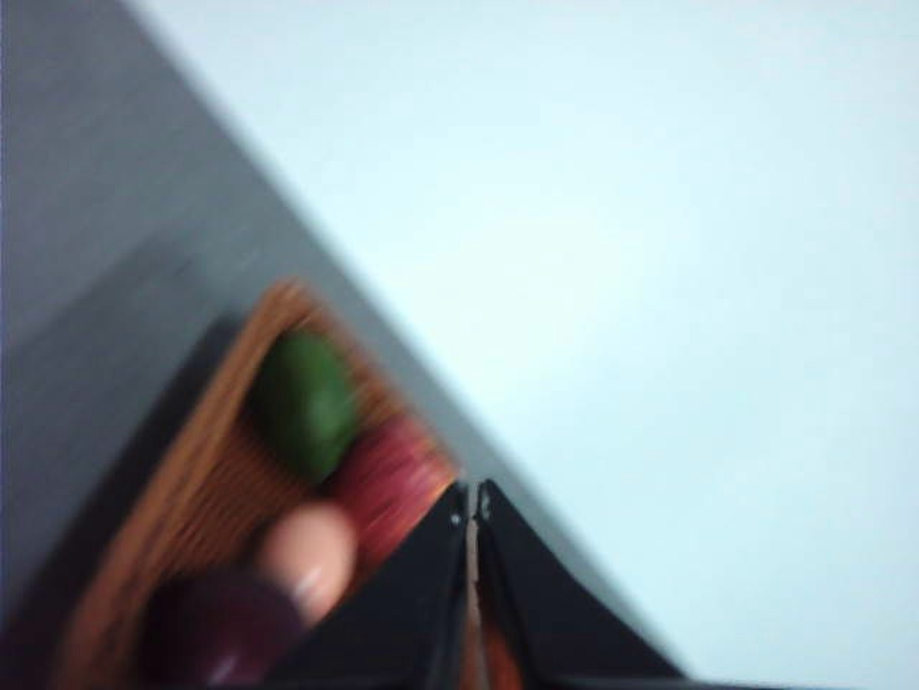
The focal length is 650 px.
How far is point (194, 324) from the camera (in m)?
0.392
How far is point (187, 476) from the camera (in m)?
0.219
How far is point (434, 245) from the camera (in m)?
0.741
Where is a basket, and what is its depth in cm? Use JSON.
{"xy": [188, 490], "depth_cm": 21.6}
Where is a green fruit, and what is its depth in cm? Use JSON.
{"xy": [305, 407], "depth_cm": 35.7}
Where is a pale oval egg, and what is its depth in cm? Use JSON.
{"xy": [309, 552], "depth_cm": 28.8}
